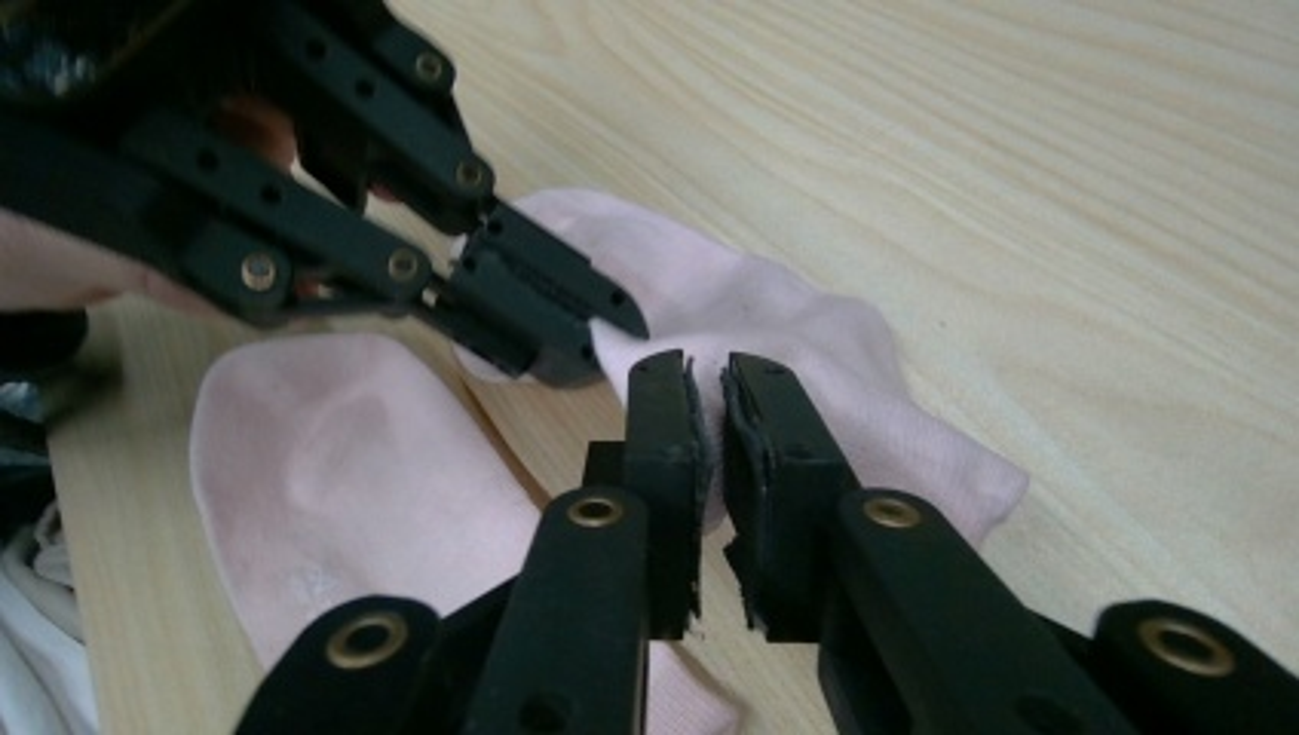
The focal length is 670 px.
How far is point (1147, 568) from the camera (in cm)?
13.9
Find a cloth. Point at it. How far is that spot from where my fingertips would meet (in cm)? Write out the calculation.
Where the fingertips would meet: at (700, 418), depth ~ 11.2 cm
Cloth: at (363, 497), depth ~ 19.0 cm
Forward = object depth - fingertip depth = 19.0 - 11.2 = 7.8 cm
Right of the fingertips ~ -9.0 cm
Down from the fingertips ~ 2.9 cm
Total distance = sqrt(forward**2 + right**2 + down**2) = sqrt(7.8**2 + (-9.0)**2 + 2.9**2) = 12.3 cm
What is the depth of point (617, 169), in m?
0.228
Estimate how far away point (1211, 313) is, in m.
0.159
